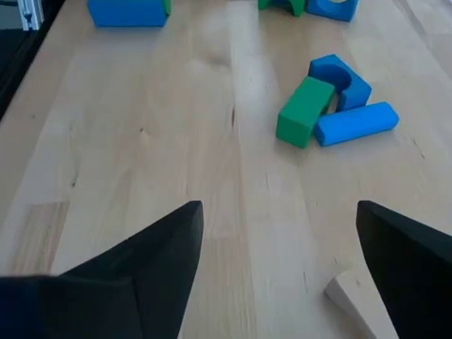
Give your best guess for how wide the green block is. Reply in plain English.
The real-world width of the green block is close to 31mm.

